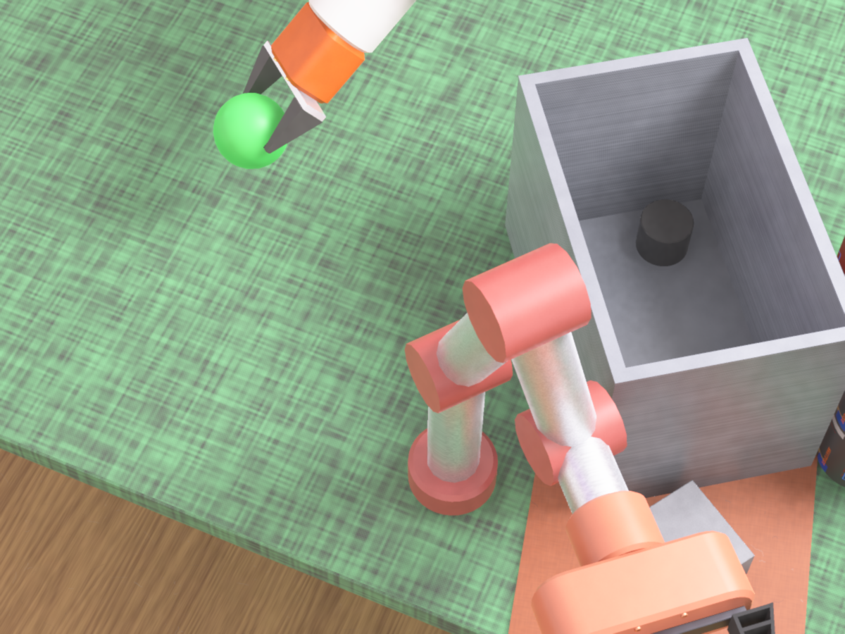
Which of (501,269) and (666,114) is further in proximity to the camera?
(666,114)

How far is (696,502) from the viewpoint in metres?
1.45

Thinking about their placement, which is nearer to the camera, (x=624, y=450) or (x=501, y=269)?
(x=501, y=269)

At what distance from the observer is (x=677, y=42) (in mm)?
1766

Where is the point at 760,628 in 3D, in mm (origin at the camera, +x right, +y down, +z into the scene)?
(233, 215, 1206)

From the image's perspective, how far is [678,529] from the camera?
1440 mm

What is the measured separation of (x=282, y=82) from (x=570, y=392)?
2.123 feet

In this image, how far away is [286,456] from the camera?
151.8 centimetres

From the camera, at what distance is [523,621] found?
4.719 feet

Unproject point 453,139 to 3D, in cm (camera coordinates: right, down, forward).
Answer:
(3.0, -17.2, 169.9)

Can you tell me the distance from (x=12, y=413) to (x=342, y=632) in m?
0.66

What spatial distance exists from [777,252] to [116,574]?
3.251ft

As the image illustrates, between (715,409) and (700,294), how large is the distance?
24.3cm

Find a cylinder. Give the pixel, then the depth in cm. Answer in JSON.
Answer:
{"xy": [664, 232], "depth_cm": 158.9}

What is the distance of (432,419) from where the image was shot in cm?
139.7

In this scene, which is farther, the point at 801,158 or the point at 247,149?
the point at 801,158

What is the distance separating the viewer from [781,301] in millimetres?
1479

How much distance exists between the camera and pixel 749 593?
1208 mm
